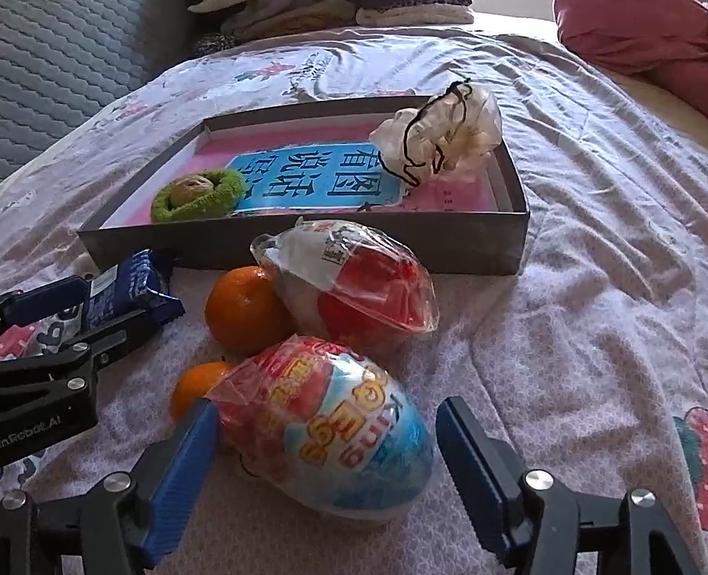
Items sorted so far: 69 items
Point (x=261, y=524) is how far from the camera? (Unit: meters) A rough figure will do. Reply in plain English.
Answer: Its depth is about 0.12 m.
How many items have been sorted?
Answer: 69 items
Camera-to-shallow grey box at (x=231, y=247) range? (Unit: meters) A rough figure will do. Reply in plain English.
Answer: Around 0.22 m.
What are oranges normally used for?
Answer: Eating
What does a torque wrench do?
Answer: It tightens bolts to a set amount of turning force.
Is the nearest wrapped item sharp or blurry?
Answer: Sharp
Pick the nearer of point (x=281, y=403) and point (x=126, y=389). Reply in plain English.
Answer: Should be point (x=281, y=403).
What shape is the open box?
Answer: The open box is rectangular.
